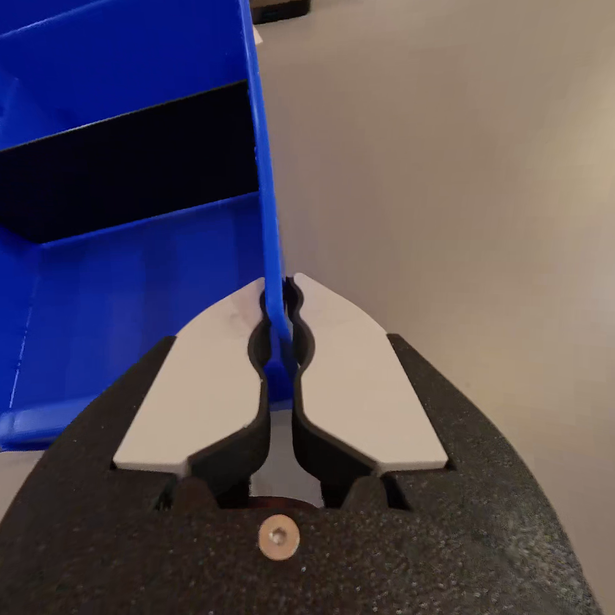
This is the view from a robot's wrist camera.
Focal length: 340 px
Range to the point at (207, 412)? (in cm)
7.2
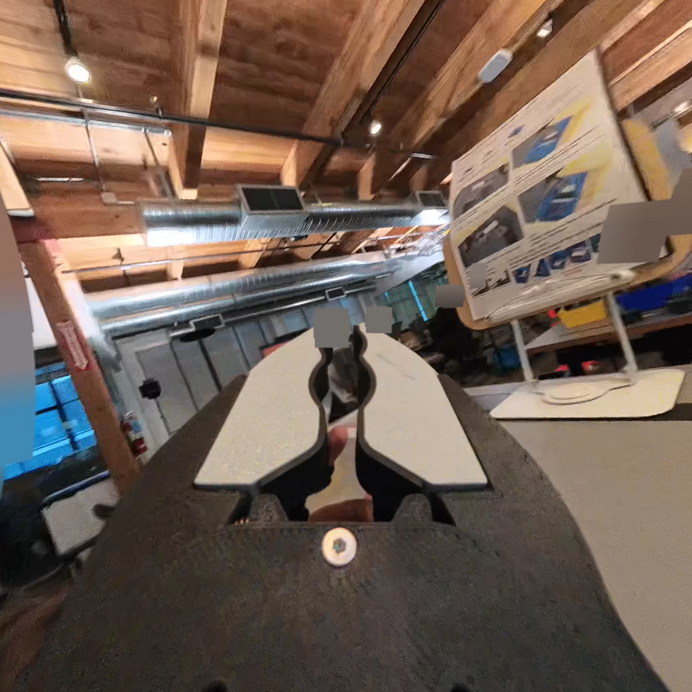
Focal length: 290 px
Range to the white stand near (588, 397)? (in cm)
42.9
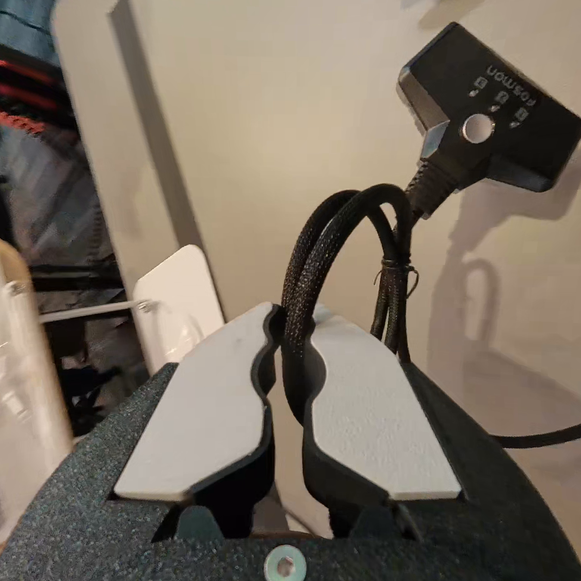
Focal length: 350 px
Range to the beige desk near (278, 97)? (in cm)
35.5
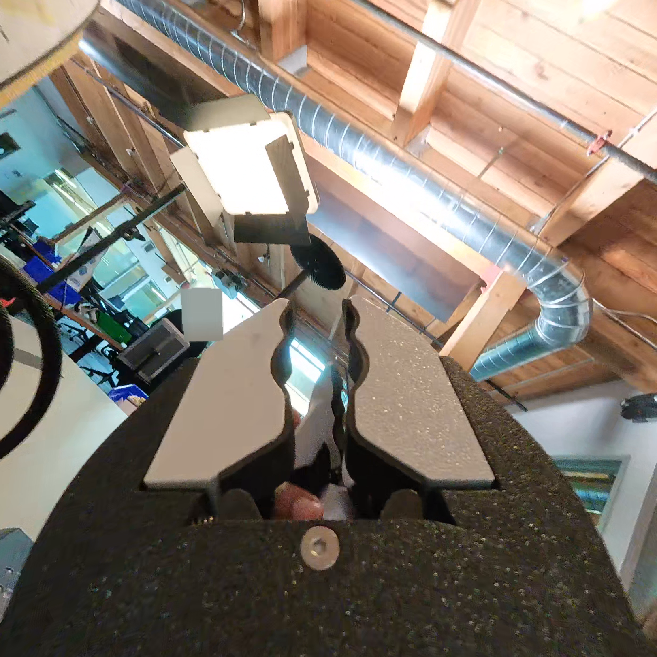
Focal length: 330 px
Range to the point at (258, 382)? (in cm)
8.5
